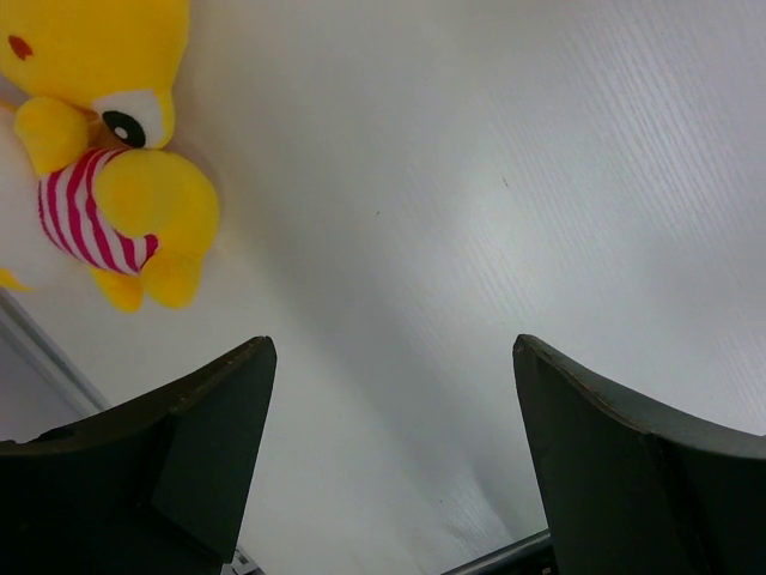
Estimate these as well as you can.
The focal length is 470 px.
Question: moving the gripper right: does that increase its distance from the yellow stuffed toy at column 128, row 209?
Answer: yes

Question: If the gripper wants to steer clear of the pink-striped shirt at column 76, row 224, which way should it move laterally?
Answer: right

Question: fingertips past the pink-striped shirt at column 76, row 224 after moving the gripper 0.084 m forward?
Answer: no

